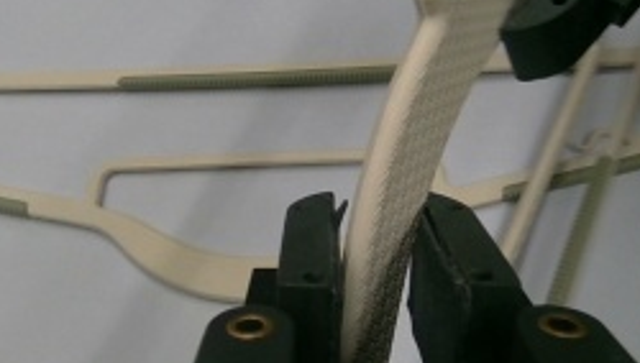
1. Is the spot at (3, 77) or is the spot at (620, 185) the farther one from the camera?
Farther: the spot at (3, 77)
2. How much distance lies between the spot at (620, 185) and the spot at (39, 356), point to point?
Looks like 24.3 centimeters.
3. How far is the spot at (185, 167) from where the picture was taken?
About 24.8 centimeters from the camera.
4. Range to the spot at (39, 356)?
The camera is 20.1 centimeters from the spot at (39, 356).
